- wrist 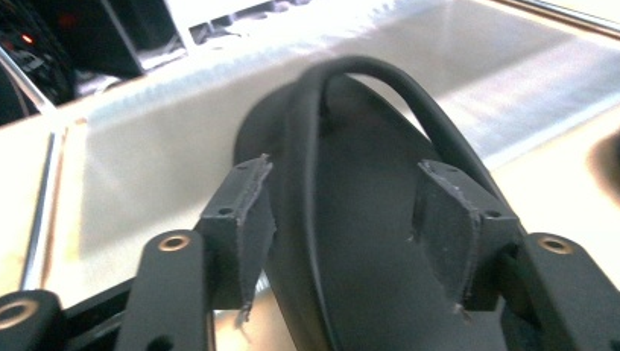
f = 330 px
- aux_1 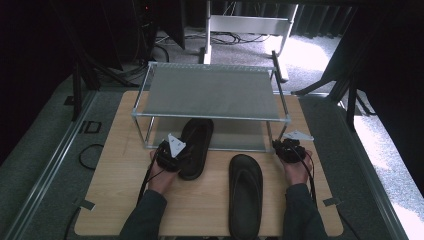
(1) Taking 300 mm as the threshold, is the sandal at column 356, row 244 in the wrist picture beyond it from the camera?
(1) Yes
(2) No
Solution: 2
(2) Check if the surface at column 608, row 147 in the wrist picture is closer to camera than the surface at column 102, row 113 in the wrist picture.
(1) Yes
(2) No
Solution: 1
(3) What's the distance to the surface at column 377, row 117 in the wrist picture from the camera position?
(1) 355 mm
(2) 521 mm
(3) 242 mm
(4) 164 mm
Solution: 3
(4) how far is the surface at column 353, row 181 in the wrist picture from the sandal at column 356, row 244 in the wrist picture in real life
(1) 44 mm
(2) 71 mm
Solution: 1
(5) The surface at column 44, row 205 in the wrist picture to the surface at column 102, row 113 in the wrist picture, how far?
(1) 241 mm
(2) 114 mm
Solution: 2
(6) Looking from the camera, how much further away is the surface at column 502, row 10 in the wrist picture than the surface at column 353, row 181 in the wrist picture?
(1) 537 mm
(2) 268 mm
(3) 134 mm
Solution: 3
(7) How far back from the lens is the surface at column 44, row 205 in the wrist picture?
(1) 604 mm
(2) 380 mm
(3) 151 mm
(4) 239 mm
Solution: 4
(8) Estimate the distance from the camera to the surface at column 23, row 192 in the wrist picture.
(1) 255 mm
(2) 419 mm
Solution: 1
